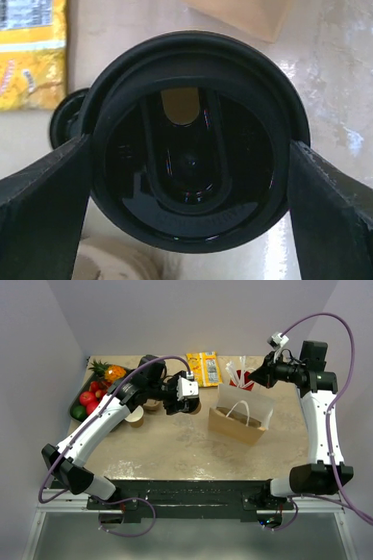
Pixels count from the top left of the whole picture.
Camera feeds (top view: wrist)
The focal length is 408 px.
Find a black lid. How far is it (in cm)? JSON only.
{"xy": [193, 140], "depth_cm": 14.5}
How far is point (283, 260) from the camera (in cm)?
39.9
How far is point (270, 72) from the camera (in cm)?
14.5
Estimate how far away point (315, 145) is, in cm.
40.2
